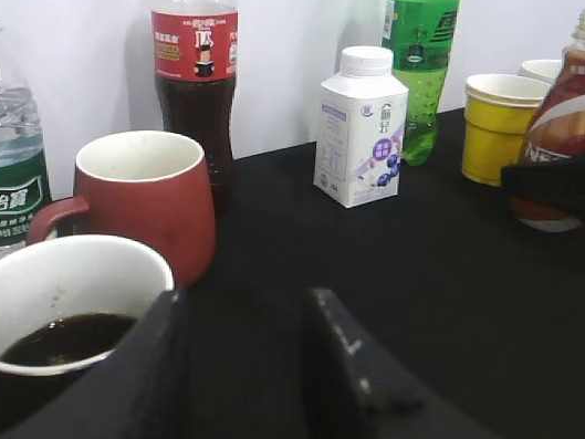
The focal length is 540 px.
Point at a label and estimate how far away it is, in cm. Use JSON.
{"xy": [194, 46], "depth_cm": 36.7}
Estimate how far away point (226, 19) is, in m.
0.370
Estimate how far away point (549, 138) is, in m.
0.386
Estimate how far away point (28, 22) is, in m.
0.395
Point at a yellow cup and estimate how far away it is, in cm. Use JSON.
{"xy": [503, 102], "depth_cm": 45.2}
